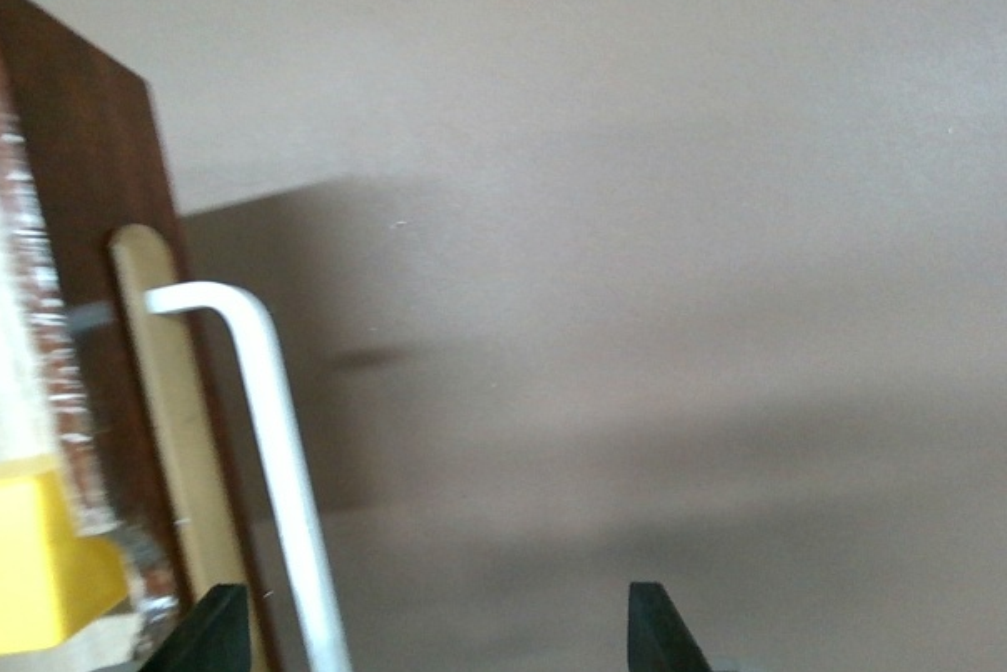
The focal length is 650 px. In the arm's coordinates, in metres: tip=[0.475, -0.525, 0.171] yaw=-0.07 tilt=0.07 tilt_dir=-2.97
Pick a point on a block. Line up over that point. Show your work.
Block: at (5, 554)
Spot straight below the gripper: (482, 436)
Gap right in the picture ~ -0.124 m
Gap up in the picture ~ 0.005 m (as if seen from straight overhead; perspective puts the point's pixel below the landing spot)
Picture right, in the arm's axes = (cos(yaw), sin(yaw)) = (cos(-0.07), sin(-0.07)) = (0.998, -0.070)
Picture up, in the arm's axes = (-sin(yaw), cos(yaw)) = (0.070, 0.998)
Move = gap right * picture right + gap up * picture up = -0.124 * (0.998, -0.070) + 0.005 * (0.070, 0.998) = (-0.123, 0.014) m
Goal = tip + move = (0.475, -0.525) + (-0.123, 0.014) = (0.352, -0.511) m
Length of the move = sqrt((-0.123)**2 + 0.014**2) = 0.124 m
Lined up to begin with (within 0.02 m)? 0.124 >= 0.02, so no
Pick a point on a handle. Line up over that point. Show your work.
Handle: at (280, 481)
Spot straight below the gripper: (482, 436)
Gap right in the picture ~ -0.048 m
Gap up in the picture ~ 0.024 m (as if seen from straight overhead; perspective puts the point's pixel below the landing spot)
Picture right, in the arm's axes = (cos(yaw), sin(yaw)) = (cos(-0.07), sin(-0.07)) = (0.998, -0.070)
Picture up, in the arm's axes = (-sin(yaw), cos(yaw)) = (0.070, 0.998)
Move = gap right * picture right + gap up * picture up = -0.048 * (0.998, -0.070) + 0.024 * (0.070, 0.998) = (-0.046, 0.027) m
Goal = tip + move = (0.475, -0.525) + (-0.046, 0.027) = (0.429, -0.498) m
Length of the move = sqrt((-0.046)**2 + 0.027**2) = 0.053 m
Lined up to begin with (within 0.02 m)? 0.053 >= 0.02, so no
